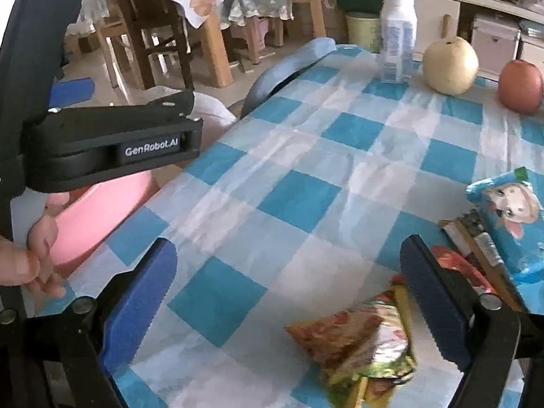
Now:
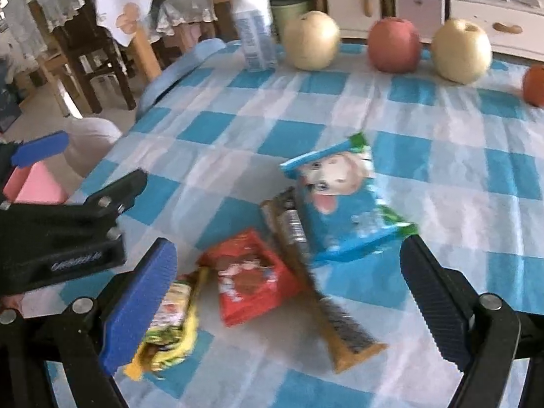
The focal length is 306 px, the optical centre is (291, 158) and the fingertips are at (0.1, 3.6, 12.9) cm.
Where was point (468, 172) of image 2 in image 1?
out of view
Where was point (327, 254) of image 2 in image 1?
[521, 275]
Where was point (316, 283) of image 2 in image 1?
[523, 301]
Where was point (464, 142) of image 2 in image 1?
out of view
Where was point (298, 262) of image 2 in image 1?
[503, 282]
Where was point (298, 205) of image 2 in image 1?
[487, 229]
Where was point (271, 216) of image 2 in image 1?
[463, 237]
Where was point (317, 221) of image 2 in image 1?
[512, 245]
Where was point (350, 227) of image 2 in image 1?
[538, 252]
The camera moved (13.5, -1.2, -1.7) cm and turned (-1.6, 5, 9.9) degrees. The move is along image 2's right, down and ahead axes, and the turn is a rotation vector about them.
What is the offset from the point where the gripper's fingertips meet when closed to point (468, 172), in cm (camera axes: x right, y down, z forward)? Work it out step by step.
Match in image 1: out of view, so can't triangulate
Depth: about 23.7 cm
Right of the camera: about 15.6 cm
Down from the camera: about 1.2 cm
From the fingertips = (right, down, depth) - fingertips = (15.6, 1.2, 23.7) - (0.1, 3.6, 12.9) = (15.5, -2.4, 10.8) cm
Would closing now pinch that exact spot? no
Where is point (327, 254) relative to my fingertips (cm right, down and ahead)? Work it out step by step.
Match in image 1: (521, 275)
Lens distortion: too large to triangulate
Depth: about 19.1 cm
Right of the camera: about 2.3 cm
Down from the camera: about 6.2 cm
From the fingertips = (right, down, depth) - fingertips = (2.3, 6.2, 19.1) - (0.1, 3.6, 12.9) = (2.2, 2.6, 6.2) cm
Would closing now pinch that exact spot? no
